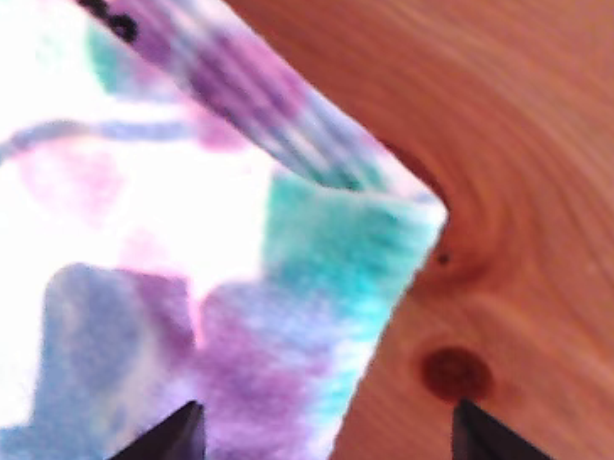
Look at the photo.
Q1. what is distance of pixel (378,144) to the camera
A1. Approximately 15.1 centimetres.

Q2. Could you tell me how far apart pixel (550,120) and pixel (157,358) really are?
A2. Approximately 9.2 centimetres.

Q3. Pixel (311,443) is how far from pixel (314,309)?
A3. Approximately 2.8 centimetres.

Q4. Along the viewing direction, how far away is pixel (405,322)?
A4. Approximately 15.2 centimetres.

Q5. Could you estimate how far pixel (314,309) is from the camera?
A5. Approximately 15.2 centimetres.

